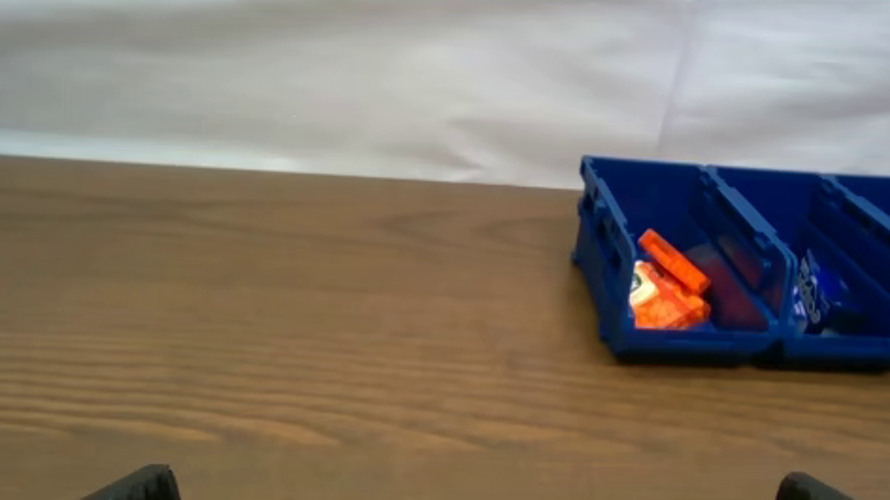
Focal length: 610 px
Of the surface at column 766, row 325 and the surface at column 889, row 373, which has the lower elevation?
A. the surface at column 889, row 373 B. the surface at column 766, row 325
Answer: A
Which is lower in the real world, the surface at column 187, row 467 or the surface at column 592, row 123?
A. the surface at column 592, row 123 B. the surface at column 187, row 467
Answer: B
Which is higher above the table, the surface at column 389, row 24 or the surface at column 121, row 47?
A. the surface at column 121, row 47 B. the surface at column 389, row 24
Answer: B
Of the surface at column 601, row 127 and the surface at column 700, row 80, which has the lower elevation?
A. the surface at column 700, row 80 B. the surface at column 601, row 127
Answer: B
